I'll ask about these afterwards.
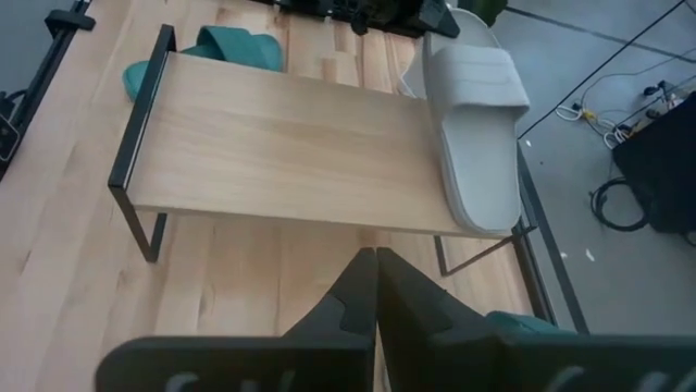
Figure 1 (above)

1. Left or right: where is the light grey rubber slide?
right
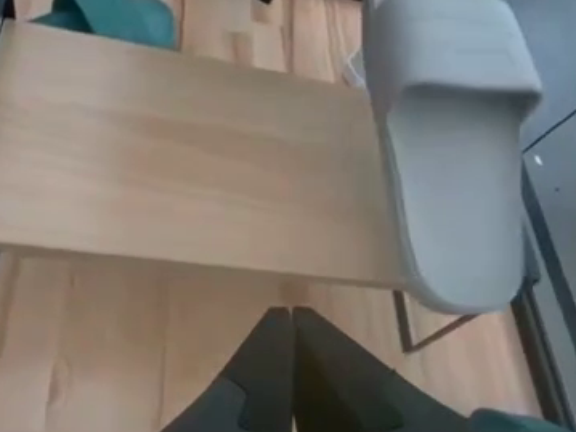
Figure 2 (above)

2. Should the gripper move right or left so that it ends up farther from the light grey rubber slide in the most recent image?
left
